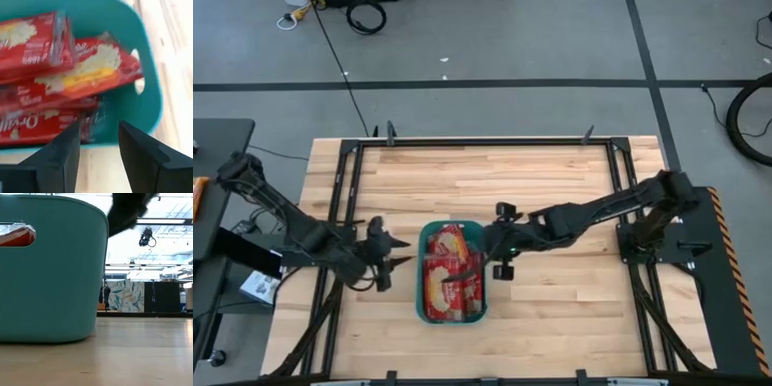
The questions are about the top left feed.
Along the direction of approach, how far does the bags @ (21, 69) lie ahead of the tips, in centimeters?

7.8cm.

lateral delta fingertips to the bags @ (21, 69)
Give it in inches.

Left by 3.0in.

